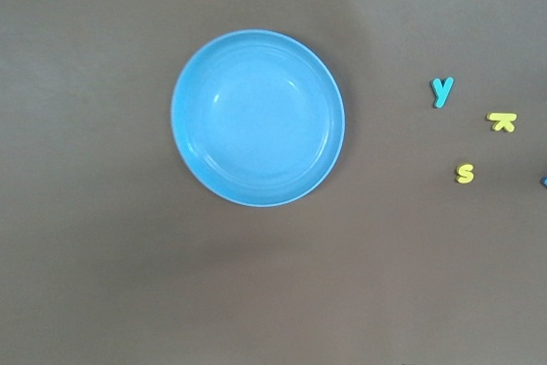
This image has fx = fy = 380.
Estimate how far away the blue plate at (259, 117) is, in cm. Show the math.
Physical size ≈ 19.8 cm
Edge pixels: (194, 55), (320, 181)
Size in pixels = √((320 - 194)² + (181 - 55)²) = 178 px
Depth = focal length × physical size / size in pixels = 380 × 19.8 / 178 = 42.3 cm
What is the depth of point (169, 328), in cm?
56.5
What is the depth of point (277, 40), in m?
0.41
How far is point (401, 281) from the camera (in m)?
0.55
